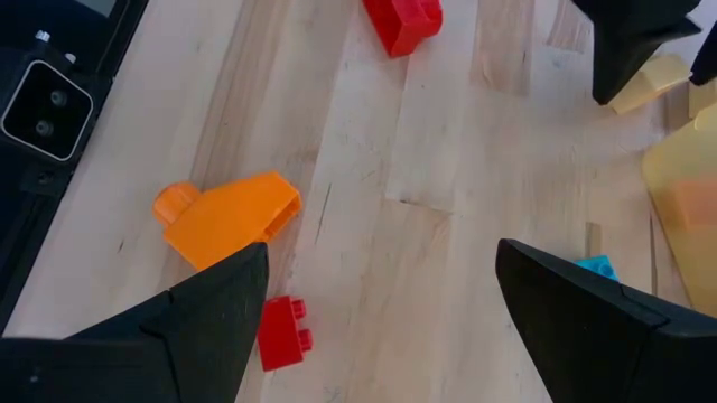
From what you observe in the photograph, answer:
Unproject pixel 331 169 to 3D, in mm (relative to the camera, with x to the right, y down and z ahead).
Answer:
(-16, -19, 232)

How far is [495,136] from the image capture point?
246mm

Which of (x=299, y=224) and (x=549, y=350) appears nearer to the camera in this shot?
(x=549, y=350)

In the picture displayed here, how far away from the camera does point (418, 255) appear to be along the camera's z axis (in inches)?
8.72

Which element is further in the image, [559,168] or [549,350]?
[559,168]

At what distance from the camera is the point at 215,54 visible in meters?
0.248

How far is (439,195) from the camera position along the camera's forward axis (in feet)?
0.763

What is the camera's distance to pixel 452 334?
211 mm

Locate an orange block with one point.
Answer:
[230, 218]

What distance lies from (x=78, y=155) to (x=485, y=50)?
10.94 inches

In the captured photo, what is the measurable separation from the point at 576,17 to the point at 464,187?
17.2cm

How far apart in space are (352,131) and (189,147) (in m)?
0.104

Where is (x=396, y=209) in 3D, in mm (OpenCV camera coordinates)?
(25, 6, 228)

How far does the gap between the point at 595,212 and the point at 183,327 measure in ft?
0.840

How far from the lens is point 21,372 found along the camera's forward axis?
3.6 centimetres

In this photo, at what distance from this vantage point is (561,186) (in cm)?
24.0

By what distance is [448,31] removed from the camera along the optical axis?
266mm

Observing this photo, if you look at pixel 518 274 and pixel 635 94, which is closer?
pixel 518 274
